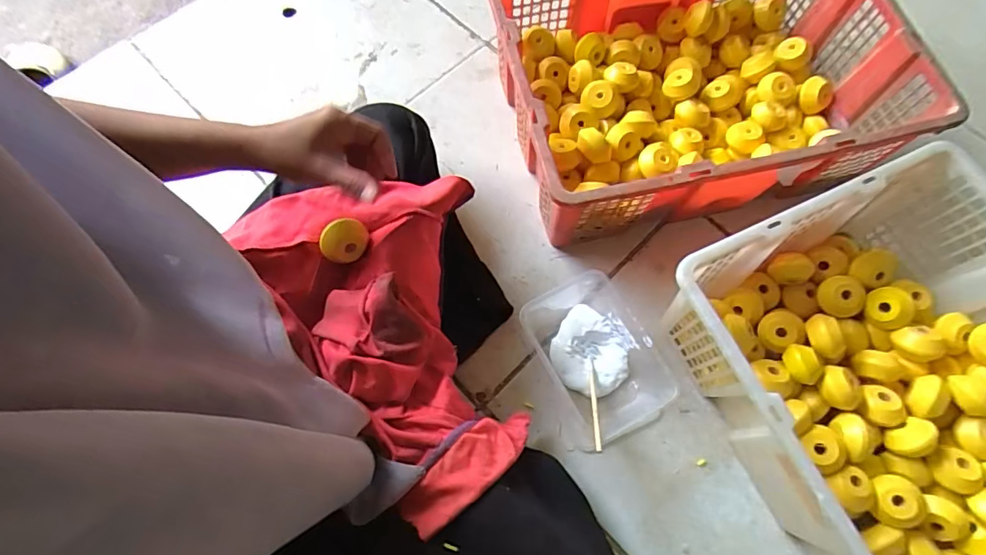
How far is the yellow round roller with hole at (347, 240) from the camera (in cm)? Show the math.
Edge pixels: (318, 240), (369, 240)
Real size ≈ 5.2 cm
Size in pixels = 369 - 318 = 51 px
Focal length ≈ 490 px
Distance = focal length * real size / size in pixels = 490 * 5.2 / 51 = 50.0 cm
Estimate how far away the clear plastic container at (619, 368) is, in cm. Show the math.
Edge pixels: (555, 288), (632, 432)
Real size ≈ 19.2 cm
Size in pixels = sqrt((632 - 555)^2 + (432 - 288)^2) = 163 px
Distance = focal length * real size / size in pixels = 490 * 19.2 / 163 = 57.7 cm
